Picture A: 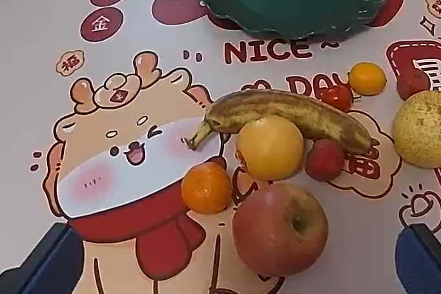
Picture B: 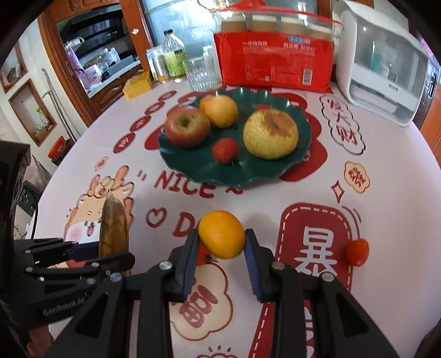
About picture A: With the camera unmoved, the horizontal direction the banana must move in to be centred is left.
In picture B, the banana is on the left.
